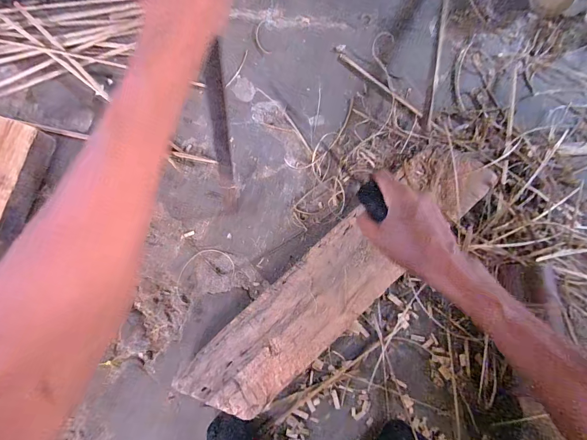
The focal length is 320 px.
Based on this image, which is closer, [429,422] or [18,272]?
[18,272]

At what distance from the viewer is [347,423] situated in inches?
18.70

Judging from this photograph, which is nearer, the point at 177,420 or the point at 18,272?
the point at 18,272

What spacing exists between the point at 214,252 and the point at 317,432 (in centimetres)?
31.8

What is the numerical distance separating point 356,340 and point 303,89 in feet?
1.467

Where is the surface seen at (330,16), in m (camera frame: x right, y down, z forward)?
(0.072, -0.396, 0.614)

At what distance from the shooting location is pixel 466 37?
607 millimetres

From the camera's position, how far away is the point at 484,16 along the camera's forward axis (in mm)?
621

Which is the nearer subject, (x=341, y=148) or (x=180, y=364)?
(x=180, y=364)

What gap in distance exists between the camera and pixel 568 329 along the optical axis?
469 mm

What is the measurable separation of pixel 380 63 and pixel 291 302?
462mm

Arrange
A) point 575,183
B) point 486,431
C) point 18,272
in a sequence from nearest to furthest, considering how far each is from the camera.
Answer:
point 18,272 → point 486,431 → point 575,183

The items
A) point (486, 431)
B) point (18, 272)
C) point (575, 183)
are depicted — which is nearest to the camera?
point (18, 272)

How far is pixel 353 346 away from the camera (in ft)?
1.621

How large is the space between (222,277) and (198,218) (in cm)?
11.0

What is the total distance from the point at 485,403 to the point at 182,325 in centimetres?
48.1

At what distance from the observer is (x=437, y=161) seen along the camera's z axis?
0.517 m

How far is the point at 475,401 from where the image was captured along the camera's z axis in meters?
0.480

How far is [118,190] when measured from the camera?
0.633 ft

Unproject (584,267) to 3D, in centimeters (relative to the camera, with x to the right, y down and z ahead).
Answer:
(46.8, 7.6, 50.9)

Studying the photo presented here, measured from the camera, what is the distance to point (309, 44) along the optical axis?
60.1 centimetres

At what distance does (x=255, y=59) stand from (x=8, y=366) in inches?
22.64

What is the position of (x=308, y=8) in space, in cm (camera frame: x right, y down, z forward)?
(2.9, -41.3, 61.6)
